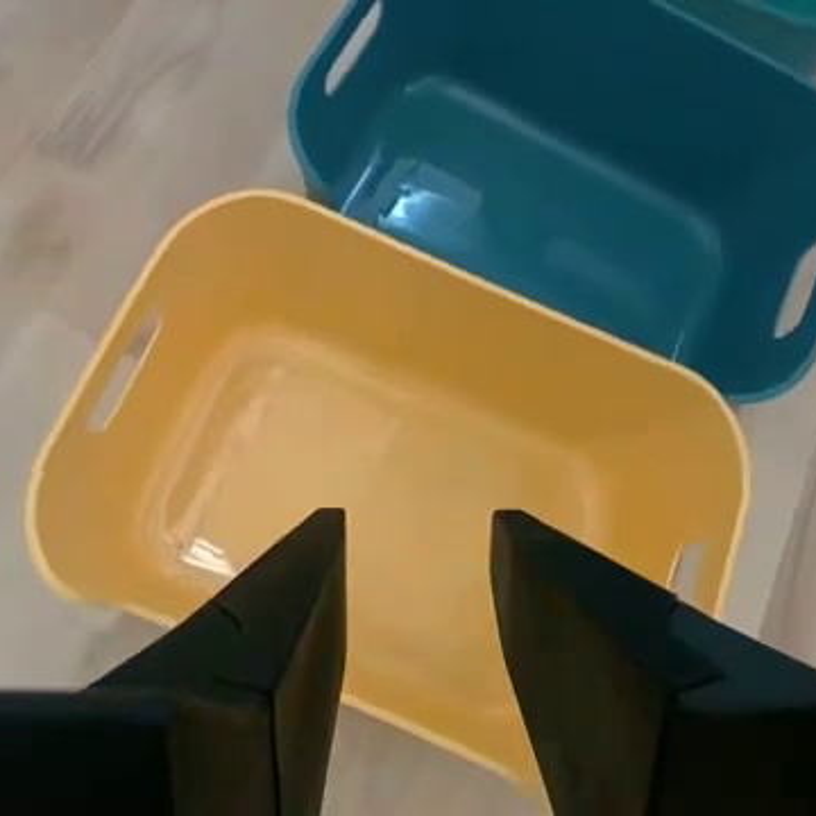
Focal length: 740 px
So in this frame, is the gripper off to the left or the right of the yellow tray at (354,384)? right
Does the gripper overshoot the yellow tray at (354,384) with its fingertips when it advances 10 cm in its pointing direction? Reply YES or NO. NO
